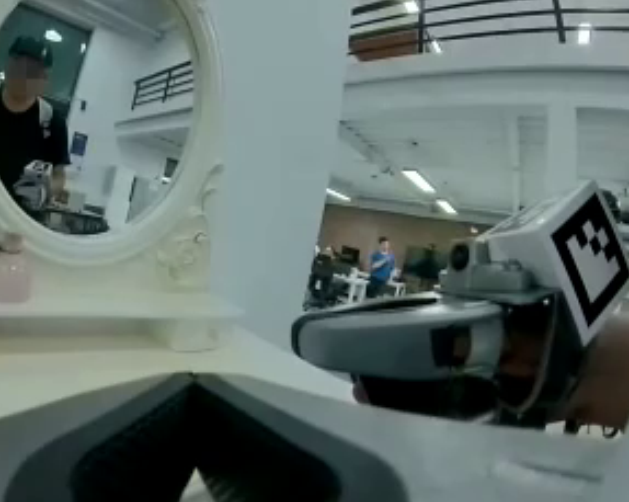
Q: How far is pixel <474, 246> from me, looking through this camera?
A. 4.5 inches
B. 2.3 inches
C. 8.6 inches
D. 1.2 inches
A: C
Q: Depth to pixel <106, 299>, please.
A. 10.1 inches
B. 20.4 inches
C. 41.1 inches
A: B
Q: In terms of distance to the camera, which is greater: pixel <218, 93> or pixel <110, 3>?
A. pixel <110, 3>
B. pixel <218, 93>
A: B
